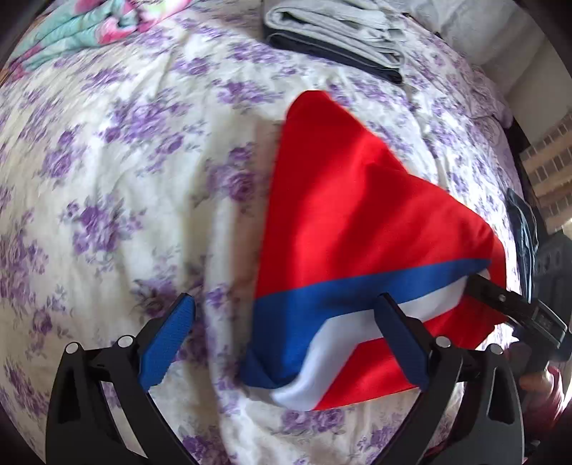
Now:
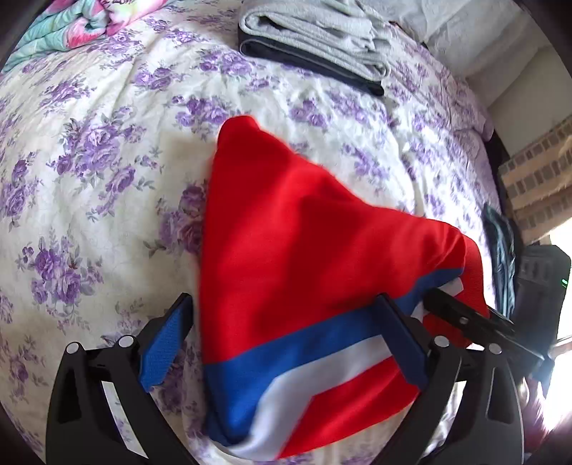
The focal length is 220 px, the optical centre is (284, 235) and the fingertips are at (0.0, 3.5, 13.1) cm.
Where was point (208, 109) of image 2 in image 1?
[246, 91]
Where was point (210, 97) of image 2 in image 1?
[246, 81]
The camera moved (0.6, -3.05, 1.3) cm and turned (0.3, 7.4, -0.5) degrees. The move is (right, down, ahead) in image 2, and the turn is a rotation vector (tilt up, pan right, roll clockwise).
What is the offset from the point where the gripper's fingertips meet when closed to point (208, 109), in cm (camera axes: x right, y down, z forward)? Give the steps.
In image 1: (246, 91)
Lens distortion: too large to triangulate
Estimated depth ≈ 15.2 cm
Right of the camera ≈ -6.2 cm
Down from the camera ≈ -10.3 cm
Offset = (right, down, depth) - fingertips = (-6.2, -10.3, 15.2) - (0.0, 3.5, 13.1) = (-6.2, -13.8, 2.1) cm
Between the fingers? no
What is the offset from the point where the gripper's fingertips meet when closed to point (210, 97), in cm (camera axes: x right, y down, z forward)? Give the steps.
In image 1: (246, 81)
Lens distortion: too large to triangulate
Estimated depth ≈ 15.7 cm
Right of the camera ≈ -6.5 cm
Down from the camera ≈ -12.0 cm
Offset = (right, down, depth) - fingertips = (-6.5, -12.0, 15.7) - (0.0, 3.5, 13.1) = (-6.5, -15.5, 2.6) cm
Between the fingers? no
